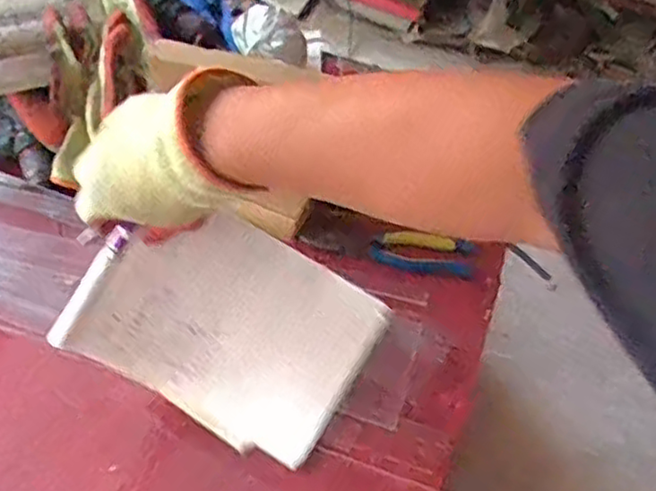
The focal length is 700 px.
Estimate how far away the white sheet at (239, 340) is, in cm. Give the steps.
Endpoints: (97, 253), (345, 395)
Physical span ~ 26.6 cm
Span in pixels = sqrt((345 - 97)**2 + (395 - 253)**2) = 286 px
Depth = focal length * physical span / span in pixels = 700 * 26.6 / 286 = 65.1 cm
